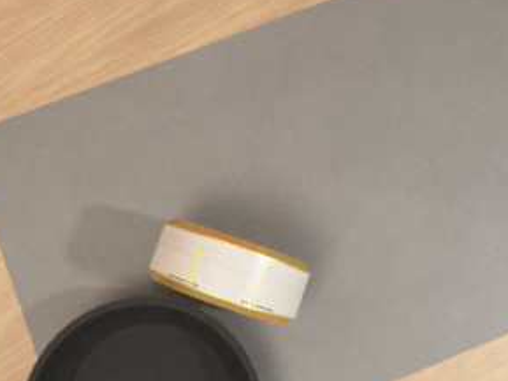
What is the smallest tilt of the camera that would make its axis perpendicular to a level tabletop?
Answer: About 6 degrees
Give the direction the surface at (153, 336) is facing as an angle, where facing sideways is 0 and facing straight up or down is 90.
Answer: About 90 degrees
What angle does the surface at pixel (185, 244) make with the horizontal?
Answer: About 37 degrees
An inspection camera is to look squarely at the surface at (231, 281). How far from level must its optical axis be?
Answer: About 86 degrees
